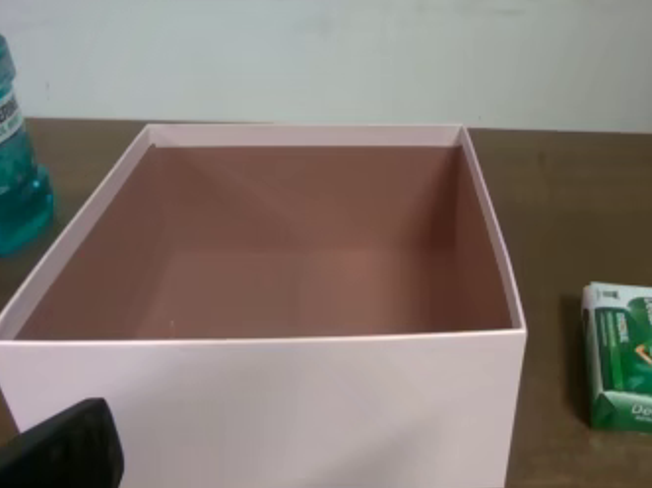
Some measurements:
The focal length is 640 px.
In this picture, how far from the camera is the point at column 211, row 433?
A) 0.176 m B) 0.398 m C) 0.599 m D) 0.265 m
D

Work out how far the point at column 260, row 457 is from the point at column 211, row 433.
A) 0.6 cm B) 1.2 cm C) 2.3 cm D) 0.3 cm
C

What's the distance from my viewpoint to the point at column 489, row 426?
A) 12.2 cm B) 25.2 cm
B

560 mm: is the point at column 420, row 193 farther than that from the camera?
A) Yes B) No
B

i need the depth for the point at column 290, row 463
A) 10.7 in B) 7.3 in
A

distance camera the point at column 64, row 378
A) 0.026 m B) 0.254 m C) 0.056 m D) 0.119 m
B

